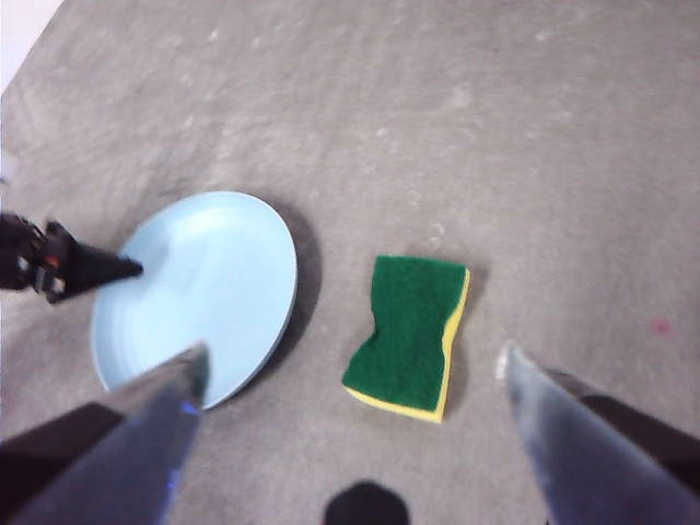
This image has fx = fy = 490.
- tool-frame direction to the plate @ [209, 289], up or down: down
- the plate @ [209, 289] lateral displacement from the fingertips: 5.2 inches left
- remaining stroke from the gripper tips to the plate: 11.3 inches
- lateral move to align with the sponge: 1.3 inches right
